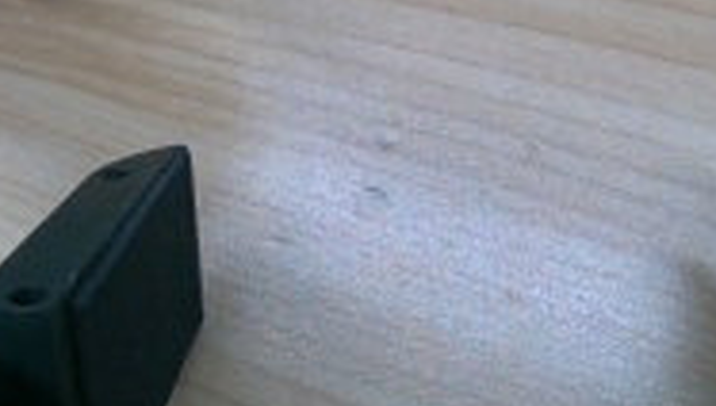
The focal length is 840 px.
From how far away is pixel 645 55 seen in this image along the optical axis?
12.0 centimetres

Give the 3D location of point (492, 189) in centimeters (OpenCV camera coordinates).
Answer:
(1.8, -0.2, 11.2)

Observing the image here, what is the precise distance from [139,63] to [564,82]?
0.204 ft

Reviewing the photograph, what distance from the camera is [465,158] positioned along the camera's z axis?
0.373 feet

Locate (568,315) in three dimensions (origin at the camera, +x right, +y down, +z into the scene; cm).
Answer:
(2.6, 1.4, 10.3)

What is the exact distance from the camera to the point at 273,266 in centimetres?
10.8

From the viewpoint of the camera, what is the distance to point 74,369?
0.215 ft

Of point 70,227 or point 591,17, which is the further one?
point 591,17

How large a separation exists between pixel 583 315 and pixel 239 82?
58 mm

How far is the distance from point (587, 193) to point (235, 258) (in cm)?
4.7

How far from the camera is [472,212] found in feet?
0.36

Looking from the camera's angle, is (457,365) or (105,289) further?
(457,365)

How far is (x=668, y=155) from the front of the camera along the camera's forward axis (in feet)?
0.37

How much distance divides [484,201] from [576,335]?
21mm

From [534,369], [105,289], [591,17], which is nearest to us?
[105,289]

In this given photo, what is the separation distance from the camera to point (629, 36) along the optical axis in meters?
0.12

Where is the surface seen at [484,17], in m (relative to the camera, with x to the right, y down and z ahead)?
(0.019, -0.028, 0.125)

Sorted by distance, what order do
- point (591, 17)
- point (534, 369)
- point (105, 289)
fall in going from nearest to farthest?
1. point (105, 289)
2. point (534, 369)
3. point (591, 17)

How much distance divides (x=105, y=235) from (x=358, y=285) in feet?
0.13

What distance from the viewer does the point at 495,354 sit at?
0.10m

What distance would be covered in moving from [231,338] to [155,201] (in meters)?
0.03

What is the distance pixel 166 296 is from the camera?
0.08 metres

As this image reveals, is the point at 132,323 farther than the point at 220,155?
No
